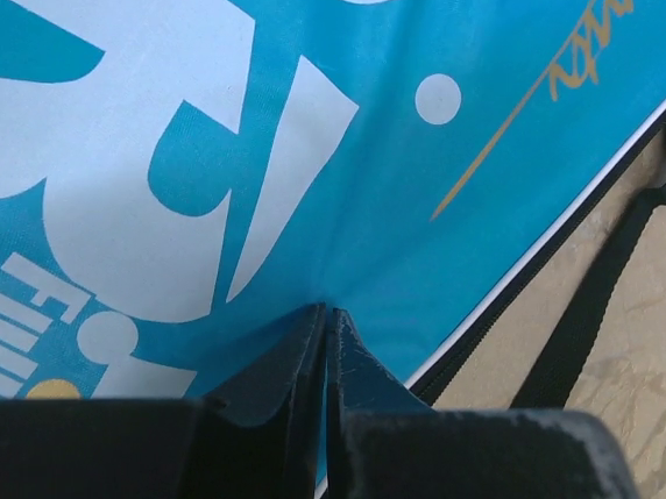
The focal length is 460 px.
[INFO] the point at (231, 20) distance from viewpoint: 4.5 inches
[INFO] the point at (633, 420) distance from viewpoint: 8.7 inches
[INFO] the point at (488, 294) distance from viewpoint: 6.6 inches
